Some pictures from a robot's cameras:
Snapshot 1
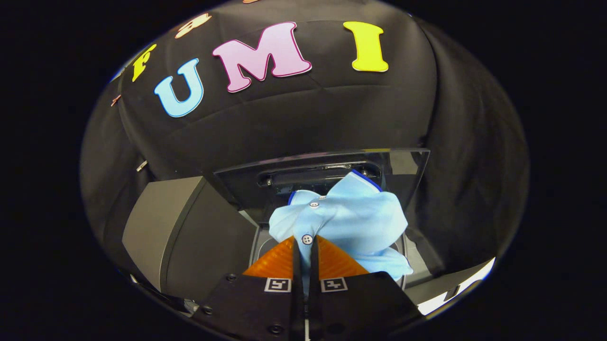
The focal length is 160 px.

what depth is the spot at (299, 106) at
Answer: Around 23.8 inches.
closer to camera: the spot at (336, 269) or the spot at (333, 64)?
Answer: the spot at (336, 269)
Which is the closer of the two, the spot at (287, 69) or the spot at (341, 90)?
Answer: Should be the spot at (287, 69).
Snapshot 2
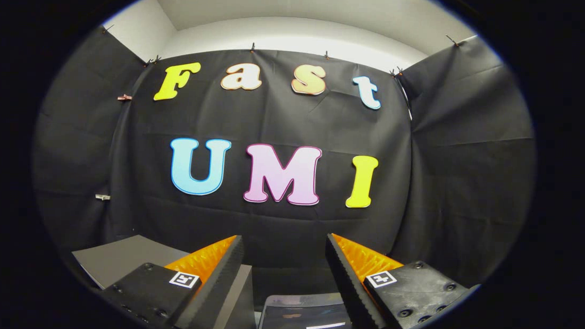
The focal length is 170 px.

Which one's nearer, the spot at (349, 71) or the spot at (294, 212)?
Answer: It looks like the spot at (294, 212) is nearer.
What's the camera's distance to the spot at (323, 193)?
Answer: I'd estimate 32.1 inches.
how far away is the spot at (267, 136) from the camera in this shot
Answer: Somewhere near 32.0 inches.
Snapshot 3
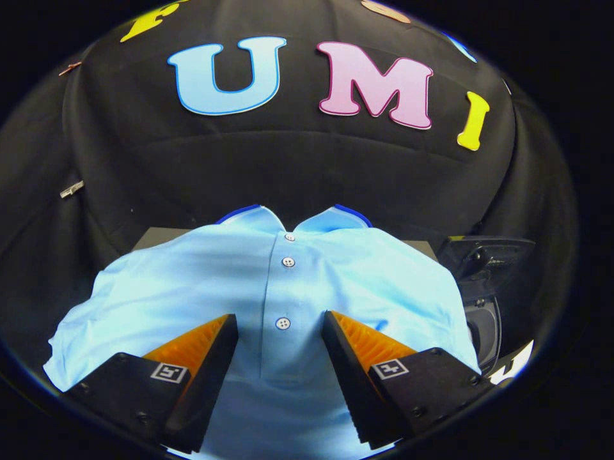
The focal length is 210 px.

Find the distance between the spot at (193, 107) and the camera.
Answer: I'd say 18.1 inches.
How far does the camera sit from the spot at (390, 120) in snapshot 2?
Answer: 35.9 inches, roughly.
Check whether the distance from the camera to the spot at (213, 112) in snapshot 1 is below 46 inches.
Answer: yes
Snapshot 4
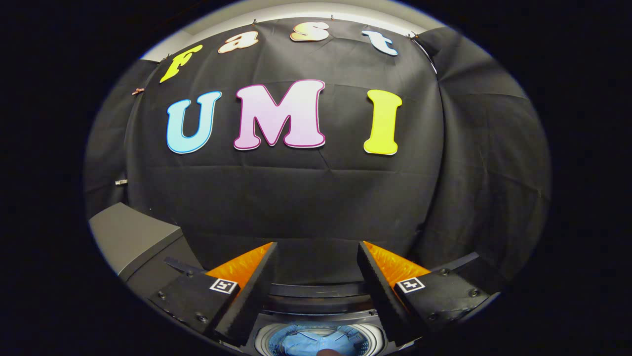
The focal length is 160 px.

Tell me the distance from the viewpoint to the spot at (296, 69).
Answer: It's about 18.4 inches away.
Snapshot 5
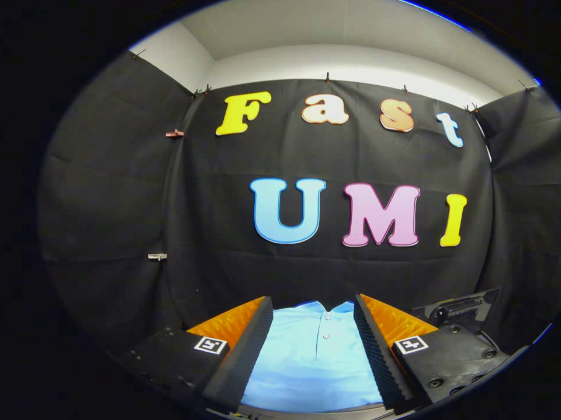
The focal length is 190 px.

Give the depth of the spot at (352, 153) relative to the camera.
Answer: About 32.6 inches from the camera.
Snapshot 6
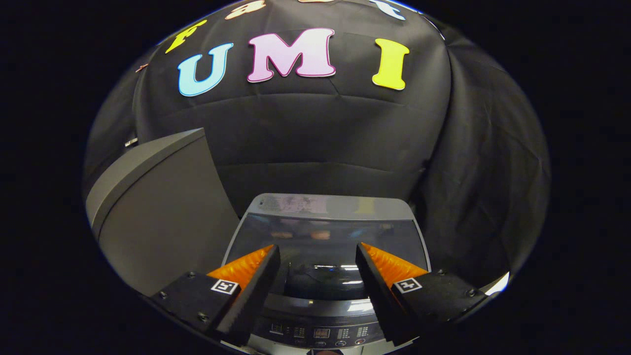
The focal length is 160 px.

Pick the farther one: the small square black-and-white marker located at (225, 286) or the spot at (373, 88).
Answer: Probably the spot at (373, 88).
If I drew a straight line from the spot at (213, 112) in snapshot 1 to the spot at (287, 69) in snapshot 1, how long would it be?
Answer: Somewhere around 16.3 inches.
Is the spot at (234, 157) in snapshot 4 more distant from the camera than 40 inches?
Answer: no
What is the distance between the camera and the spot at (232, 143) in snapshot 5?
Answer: That's 37.5 inches.
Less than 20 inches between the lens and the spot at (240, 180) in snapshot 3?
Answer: no
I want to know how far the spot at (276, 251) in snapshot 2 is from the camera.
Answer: That's 30.0 inches.
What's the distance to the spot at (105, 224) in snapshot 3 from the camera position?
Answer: I'd estimate 25.3 inches.
